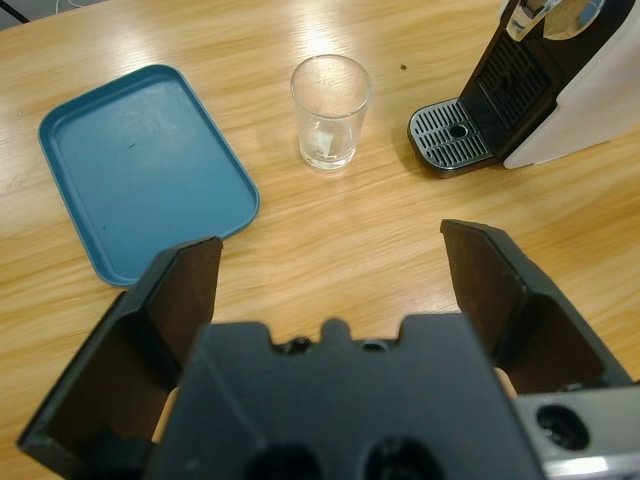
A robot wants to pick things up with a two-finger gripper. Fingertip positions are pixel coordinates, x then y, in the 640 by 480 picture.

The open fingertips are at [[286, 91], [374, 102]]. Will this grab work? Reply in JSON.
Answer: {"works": true}

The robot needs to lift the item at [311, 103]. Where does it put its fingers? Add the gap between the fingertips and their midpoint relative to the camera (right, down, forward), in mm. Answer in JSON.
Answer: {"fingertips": [[283, 104], [374, 113]], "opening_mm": 90, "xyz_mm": [2, -147, 291]}

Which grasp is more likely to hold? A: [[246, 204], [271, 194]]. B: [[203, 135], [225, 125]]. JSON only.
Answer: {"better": "B", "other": "off_balance"}

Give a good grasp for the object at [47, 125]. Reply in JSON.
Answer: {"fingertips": [[205, 139], [228, 128]]}

